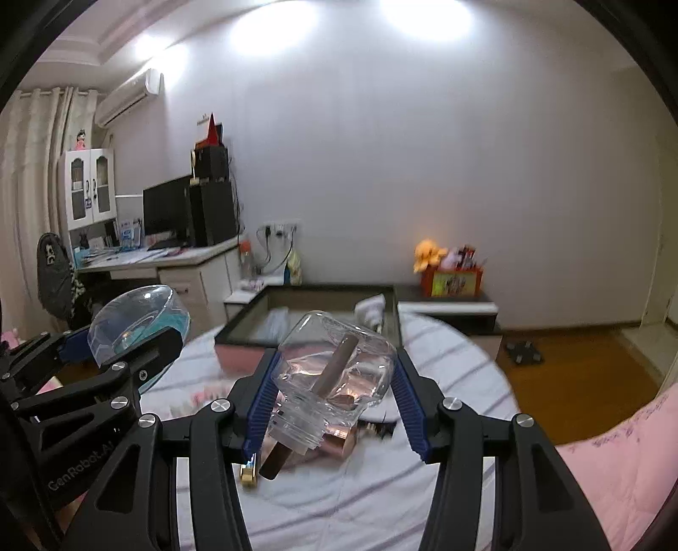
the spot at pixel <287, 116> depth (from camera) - 1.28 metres
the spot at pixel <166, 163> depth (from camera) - 1.49 metres
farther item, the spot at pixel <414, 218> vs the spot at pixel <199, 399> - the spot at pixel <414, 218>
